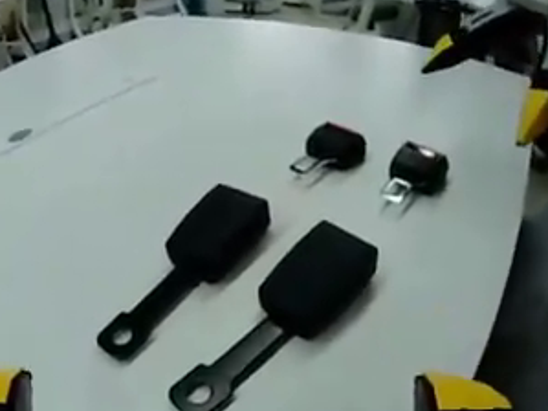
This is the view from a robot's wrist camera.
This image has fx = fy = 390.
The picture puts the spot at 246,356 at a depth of 0.225 m.
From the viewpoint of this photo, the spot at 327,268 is 0.244 m away.
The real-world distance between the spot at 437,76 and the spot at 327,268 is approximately 0.495 m.
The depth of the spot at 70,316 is 0.245 m.
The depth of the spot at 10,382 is 0.079 m.
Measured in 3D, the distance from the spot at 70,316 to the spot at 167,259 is 0.087 m.
